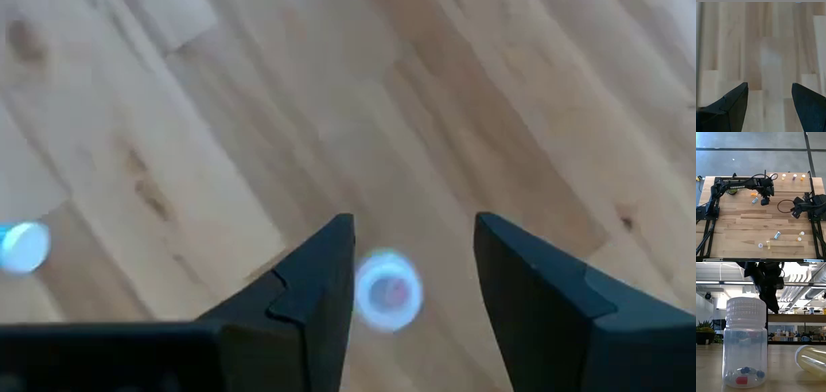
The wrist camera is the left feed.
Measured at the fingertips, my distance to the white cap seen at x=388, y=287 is 11 cm.
